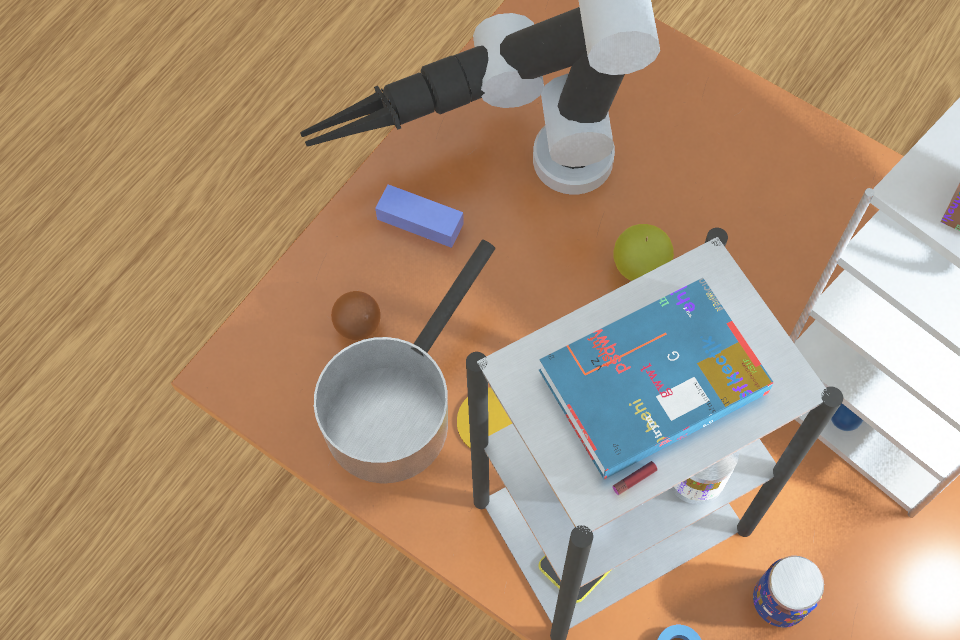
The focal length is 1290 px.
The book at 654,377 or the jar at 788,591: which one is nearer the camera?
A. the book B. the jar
A. the book
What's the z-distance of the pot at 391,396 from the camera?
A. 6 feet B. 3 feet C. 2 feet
A. 6 feet
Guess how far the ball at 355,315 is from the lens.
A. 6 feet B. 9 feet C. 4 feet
A. 6 feet
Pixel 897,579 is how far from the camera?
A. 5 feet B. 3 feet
A. 5 feet
